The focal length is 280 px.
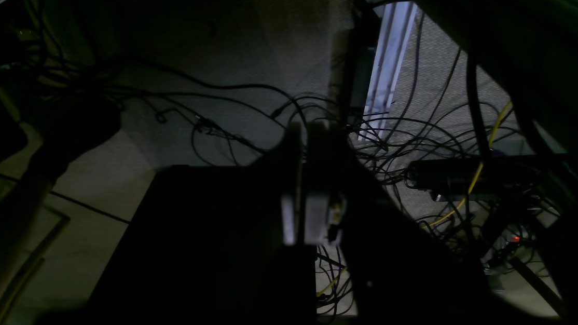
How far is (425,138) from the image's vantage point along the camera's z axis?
0.766 meters

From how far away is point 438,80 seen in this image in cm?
65.7

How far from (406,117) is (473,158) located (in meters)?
0.274

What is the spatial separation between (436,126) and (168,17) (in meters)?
0.698

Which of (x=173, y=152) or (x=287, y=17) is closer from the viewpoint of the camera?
(x=287, y=17)

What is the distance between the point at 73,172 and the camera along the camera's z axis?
3.141ft

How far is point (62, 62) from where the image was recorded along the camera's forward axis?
2.290ft

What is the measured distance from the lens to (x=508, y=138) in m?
0.772

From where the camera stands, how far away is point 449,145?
30.48 inches

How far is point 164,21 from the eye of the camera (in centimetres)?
61.0

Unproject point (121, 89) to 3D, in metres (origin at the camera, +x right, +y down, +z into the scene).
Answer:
(-0.416, -0.184, 0.733)

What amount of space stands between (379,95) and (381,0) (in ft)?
0.656

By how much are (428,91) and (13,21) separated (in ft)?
3.137

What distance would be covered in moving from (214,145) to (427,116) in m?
0.590

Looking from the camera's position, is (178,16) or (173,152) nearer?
(178,16)

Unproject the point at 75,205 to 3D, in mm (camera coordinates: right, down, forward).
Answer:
(-763, 156, 1060)

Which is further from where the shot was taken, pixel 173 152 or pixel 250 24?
pixel 173 152

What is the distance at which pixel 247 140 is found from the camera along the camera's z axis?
0.800 meters

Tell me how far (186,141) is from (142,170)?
8.17 inches

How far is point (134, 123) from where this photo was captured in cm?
79.9

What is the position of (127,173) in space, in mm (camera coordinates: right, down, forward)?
(-511, 36, 935)
